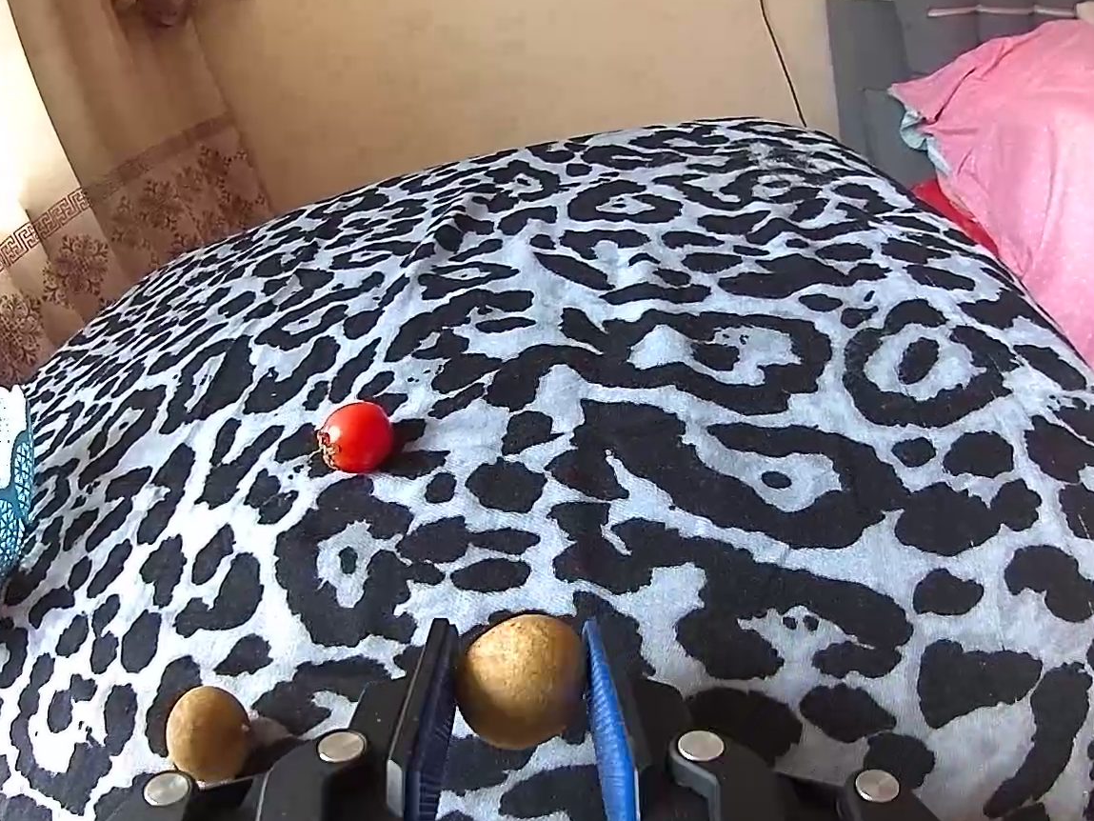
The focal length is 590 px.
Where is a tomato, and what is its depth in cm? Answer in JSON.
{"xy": [353, 435], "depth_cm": 20.6}
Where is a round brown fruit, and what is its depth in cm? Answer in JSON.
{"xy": [523, 671], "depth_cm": 10.5}
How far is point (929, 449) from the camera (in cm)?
15.5
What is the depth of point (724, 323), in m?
0.221
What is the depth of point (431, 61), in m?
1.245
